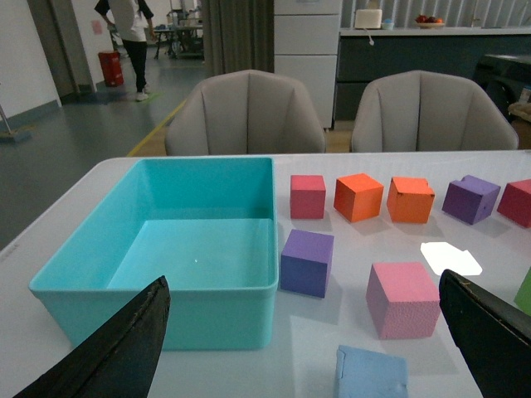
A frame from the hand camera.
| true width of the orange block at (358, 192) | 8cm |
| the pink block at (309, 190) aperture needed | 6cm |
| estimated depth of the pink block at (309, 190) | 56cm |
